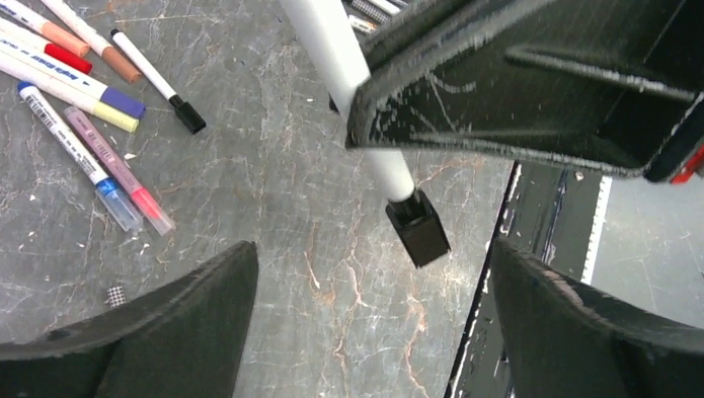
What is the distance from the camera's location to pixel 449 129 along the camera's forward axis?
9.9cm

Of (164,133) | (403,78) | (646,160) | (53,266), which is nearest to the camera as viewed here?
(403,78)

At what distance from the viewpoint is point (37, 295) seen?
0.322 m

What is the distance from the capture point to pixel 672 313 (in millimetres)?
497

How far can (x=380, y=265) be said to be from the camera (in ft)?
1.319

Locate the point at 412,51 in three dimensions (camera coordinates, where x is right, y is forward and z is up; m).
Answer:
(0.013, 0.089, 0.030)

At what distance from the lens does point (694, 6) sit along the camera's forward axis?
94mm

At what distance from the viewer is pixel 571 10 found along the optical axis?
0.289ft

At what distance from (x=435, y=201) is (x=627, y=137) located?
1.050ft

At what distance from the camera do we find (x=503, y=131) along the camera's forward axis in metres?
0.105

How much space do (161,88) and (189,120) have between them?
35 mm

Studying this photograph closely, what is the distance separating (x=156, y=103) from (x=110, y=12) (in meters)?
0.086

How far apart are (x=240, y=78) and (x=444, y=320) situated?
0.953ft

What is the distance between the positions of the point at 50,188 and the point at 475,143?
0.344m

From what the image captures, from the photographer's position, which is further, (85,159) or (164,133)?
(164,133)

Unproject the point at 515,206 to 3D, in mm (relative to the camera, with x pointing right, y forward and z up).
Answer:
(175, 458, -8)

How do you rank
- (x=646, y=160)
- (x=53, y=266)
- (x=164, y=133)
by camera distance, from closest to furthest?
(x=646, y=160), (x=53, y=266), (x=164, y=133)

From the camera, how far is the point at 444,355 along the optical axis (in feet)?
1.325

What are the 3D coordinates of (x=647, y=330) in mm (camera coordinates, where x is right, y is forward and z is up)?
(51, 72, -23)

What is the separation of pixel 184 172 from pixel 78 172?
0.075 meters

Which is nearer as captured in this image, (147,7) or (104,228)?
(104,228)

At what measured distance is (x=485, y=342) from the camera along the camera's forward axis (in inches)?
16.50

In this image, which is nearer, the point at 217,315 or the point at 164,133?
the point at 217,315
